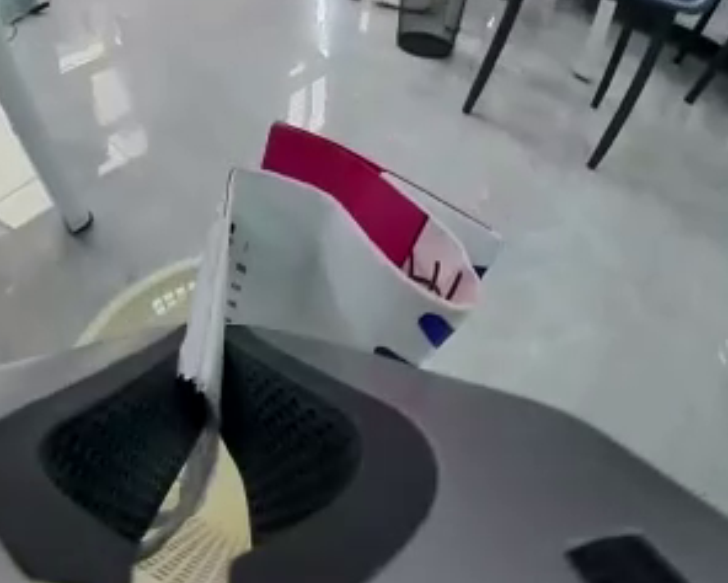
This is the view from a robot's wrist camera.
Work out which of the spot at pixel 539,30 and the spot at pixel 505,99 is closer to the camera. Comparing the spot at pixel 539,30 and the spot at pixel 505,99, the smaller distance from the camera belongs to the spot at pixel 505,99.
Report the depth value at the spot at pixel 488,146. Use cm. The distance from the camera to the spot at pixel 488,146 is 88.6 centimetres.
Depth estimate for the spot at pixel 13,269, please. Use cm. Measured from the camera, the spot at pixel 13,269 is 49.4 centimetres away.
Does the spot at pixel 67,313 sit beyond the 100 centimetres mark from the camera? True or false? false
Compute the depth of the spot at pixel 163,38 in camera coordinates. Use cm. The distance between the camera and the spot at pixel 163,38 comes out to 101.9 centimetres.
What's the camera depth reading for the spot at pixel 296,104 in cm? The distance between the camera and the spot at pixel 296,104 comes out to 87.8 centimetres.
